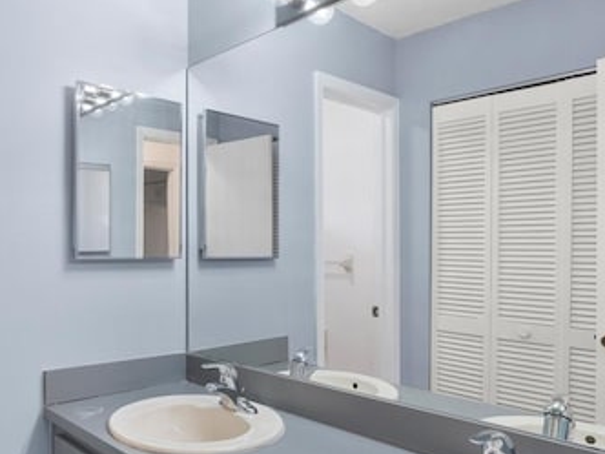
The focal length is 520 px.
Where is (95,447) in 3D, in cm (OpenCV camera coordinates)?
(-53, 56, 123)

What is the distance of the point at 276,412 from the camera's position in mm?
1492

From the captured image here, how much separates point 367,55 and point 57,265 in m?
1.08

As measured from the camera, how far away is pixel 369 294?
59.1 inches

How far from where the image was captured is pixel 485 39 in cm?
130

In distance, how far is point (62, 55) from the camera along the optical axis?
1.54 metres

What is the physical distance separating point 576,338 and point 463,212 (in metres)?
0.35

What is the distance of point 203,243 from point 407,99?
87cm

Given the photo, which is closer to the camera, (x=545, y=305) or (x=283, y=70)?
(x=545, y=305)

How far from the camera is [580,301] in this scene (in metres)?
1.16

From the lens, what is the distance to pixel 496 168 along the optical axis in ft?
4.18

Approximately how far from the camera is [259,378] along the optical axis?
1648 millimetres

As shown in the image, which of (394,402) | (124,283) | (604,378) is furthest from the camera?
(124,283)

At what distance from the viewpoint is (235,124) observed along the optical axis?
1827mm

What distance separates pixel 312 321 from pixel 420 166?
0.55 m

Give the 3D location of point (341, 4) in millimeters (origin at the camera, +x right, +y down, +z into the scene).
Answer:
(94, -618, 1547)

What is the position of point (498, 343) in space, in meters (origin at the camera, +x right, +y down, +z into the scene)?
(0.42, 0.26, 1.26)

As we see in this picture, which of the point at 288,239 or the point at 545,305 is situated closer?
the point at 545,305

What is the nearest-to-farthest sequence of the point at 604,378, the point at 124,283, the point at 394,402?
the point at 604,378 → the point at 394,402 → the point at 124,283

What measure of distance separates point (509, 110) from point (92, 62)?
1200 mm

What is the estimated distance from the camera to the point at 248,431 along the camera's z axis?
4.48 ft

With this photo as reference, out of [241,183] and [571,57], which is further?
[241,183]

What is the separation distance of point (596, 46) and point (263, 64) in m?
0.93
